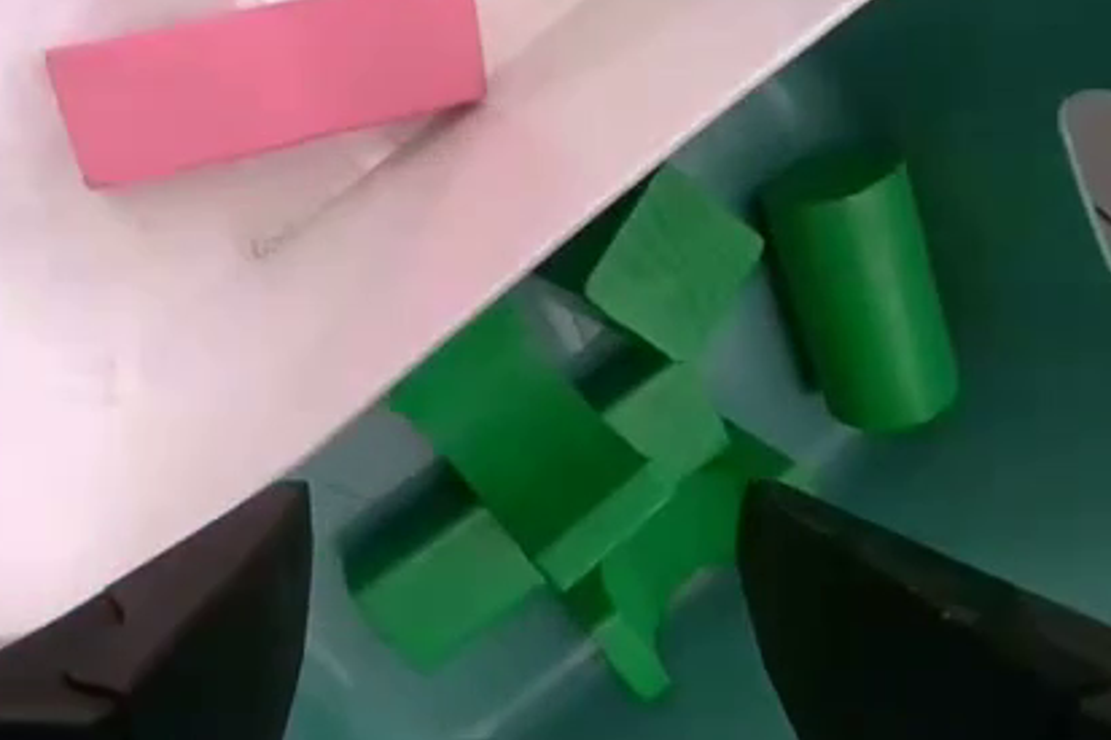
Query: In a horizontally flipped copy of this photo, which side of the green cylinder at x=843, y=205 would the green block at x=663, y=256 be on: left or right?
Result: right
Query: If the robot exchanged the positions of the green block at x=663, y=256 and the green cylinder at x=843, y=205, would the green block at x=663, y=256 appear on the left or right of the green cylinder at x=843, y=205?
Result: right
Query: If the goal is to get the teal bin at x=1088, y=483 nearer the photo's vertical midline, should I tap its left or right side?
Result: right
